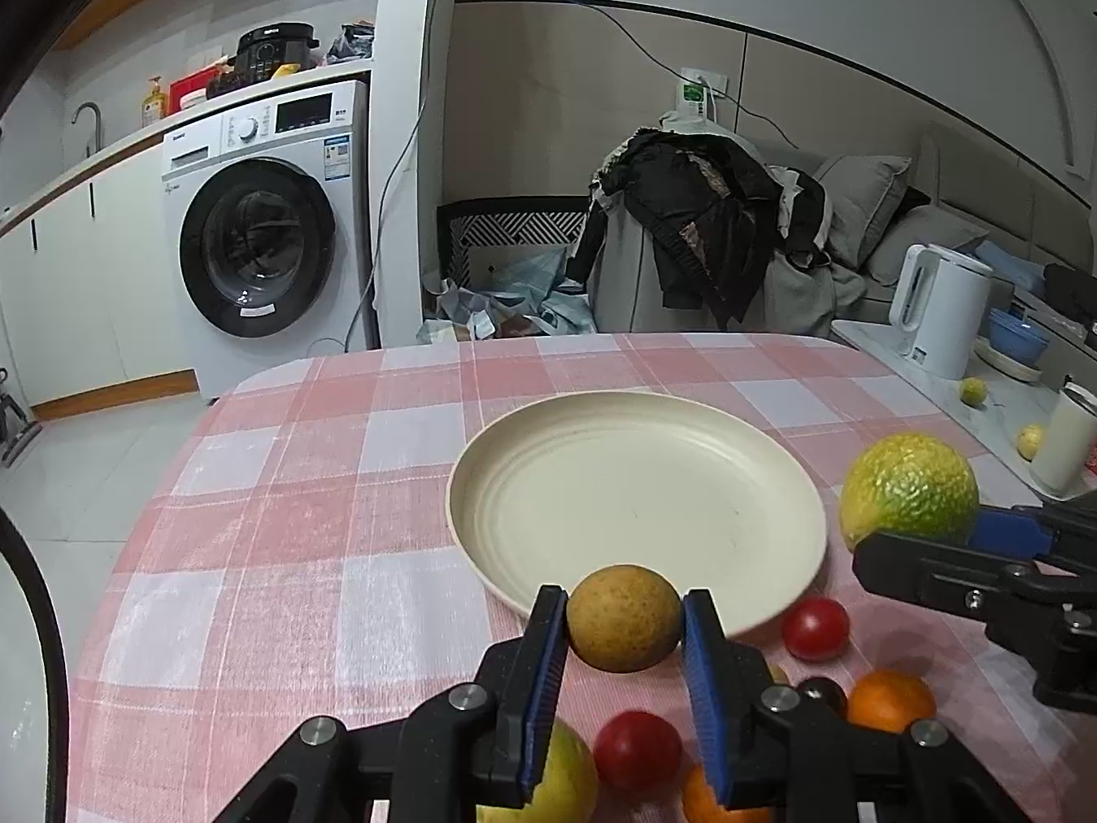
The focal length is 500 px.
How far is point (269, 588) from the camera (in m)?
0.237
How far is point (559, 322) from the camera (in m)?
1.558
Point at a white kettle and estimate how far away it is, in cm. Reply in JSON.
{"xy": [942, 290], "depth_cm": 82.3}
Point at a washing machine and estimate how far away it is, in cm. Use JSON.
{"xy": [264, 185], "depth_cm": 88.0}
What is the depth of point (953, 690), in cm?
20.8
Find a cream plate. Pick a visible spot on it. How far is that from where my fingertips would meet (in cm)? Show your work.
Where the fingertips would meet: at (623, 604), depth ~ 13.1 cm
Cream plate: at (572, 485), depth ~ 33.1 cm
Forward = object depth - fingertip depth = 33.1 - 13.1 = 20.0 cm
Right of the fingertips ~ -3.4 cm
Down from the fingertips ~ -2.7 cm
Straight-line distance = sqrt(forward**2 + right**2 + down**2) = sqrt(20.0**2 + (-3.4)**2 + (-2.7)**2) = 20.5 cm
